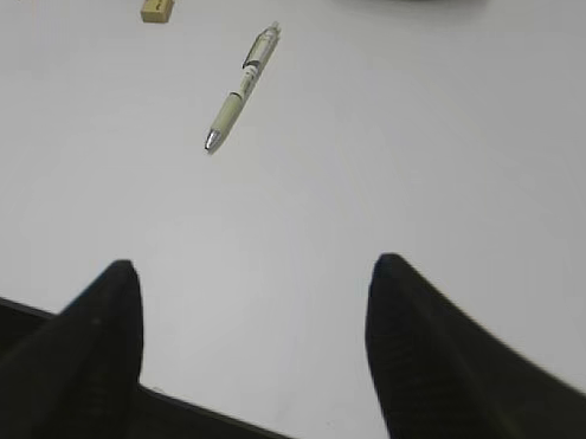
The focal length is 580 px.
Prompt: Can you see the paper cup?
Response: No.

Prompt: Please compute the straight-line distance between the pen @ [242, 90] and the surface at [468, 410]. In millimetres, please. Write "None" for anything that's not in the picture.
Response: Approximately 393 mm.

Prompt: Estimate the camera's range to the surface at [140, 245]. In millimetres, please.
Response: Approximately 376 mm.

